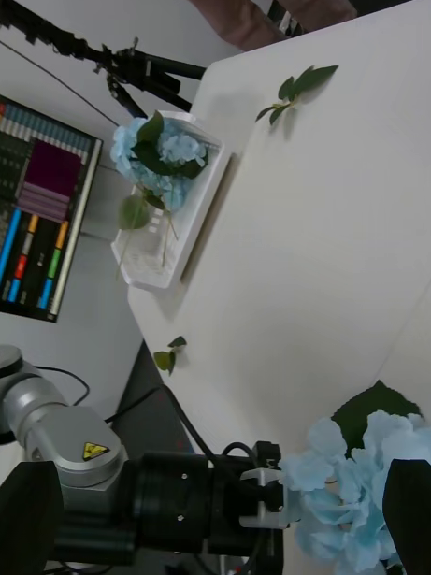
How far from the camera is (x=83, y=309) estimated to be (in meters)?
2.689

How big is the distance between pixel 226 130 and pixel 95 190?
1706mm

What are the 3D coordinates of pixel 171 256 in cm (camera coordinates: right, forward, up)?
(-10.7, 90.0, 7.5)

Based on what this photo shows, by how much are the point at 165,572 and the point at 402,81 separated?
2419 mm

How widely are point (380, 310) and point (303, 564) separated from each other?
29.4 centimetres

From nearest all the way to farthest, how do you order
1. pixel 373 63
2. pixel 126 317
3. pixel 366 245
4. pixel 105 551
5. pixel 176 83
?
pixel 105 551 → pixel 366 245 → pixel 373 63 → pixel 176 83 → pixel 126 317

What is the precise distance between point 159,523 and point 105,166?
7.477 ft

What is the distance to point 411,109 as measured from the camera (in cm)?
41.3

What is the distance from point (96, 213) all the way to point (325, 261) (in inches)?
84.72

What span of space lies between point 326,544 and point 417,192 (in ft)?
1.111

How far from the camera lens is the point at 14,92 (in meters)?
1.986

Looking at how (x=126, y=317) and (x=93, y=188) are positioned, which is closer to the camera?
(x=93, y=188)

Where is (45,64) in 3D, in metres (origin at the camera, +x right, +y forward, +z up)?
(-0.926, 1.983, 1.213)

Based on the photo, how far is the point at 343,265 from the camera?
449mm

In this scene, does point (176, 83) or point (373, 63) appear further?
point (176, 83)

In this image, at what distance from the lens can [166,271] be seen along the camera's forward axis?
0.899 metres

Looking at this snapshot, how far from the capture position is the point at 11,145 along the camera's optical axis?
1.902 metres

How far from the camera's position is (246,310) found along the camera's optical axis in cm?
60.3

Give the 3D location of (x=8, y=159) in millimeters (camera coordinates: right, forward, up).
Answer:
(-1077, 1898, 668)

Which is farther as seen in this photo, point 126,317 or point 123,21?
point 126,317

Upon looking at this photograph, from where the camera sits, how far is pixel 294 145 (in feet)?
1.935

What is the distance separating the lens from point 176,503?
1.076 ft

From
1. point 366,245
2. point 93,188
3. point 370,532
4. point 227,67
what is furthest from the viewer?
point 93,188
